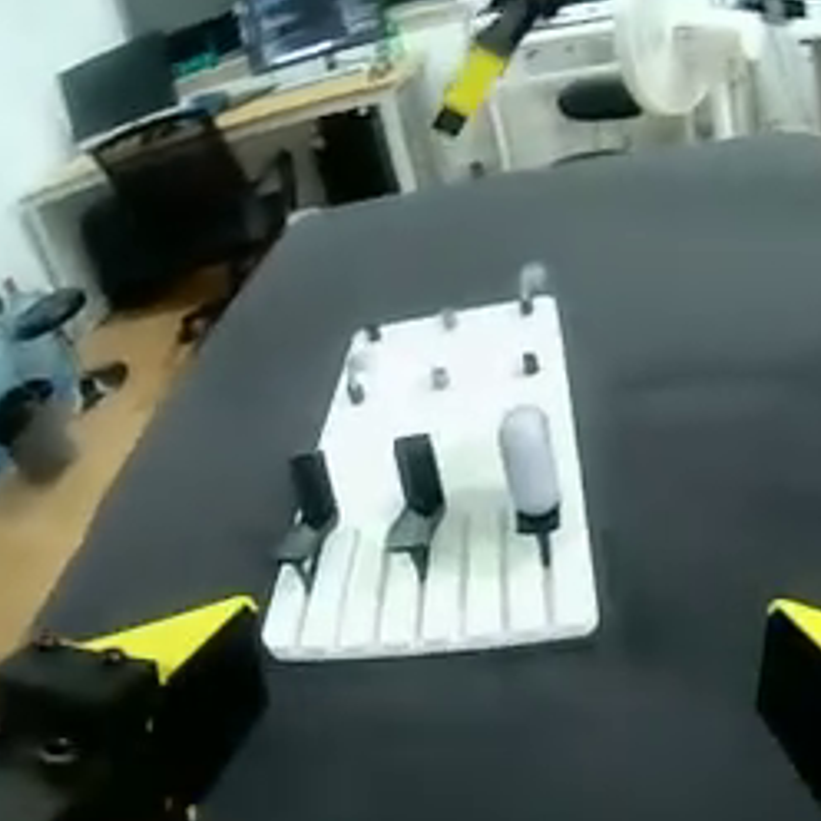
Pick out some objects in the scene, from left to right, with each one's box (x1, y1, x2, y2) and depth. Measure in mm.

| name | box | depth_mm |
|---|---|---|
| wooden desk | [20, 56, 420, 291] | 2521 |
| computer monitor | [60, 33, 179, 142] | 2468 |
| black office chair | [93, 109, 295, 341] | 1883 |
| white tool rack | [265, 295, 599, 659] | 307 |
| black office chair | [556, 76, 642, 166] | 2120 |

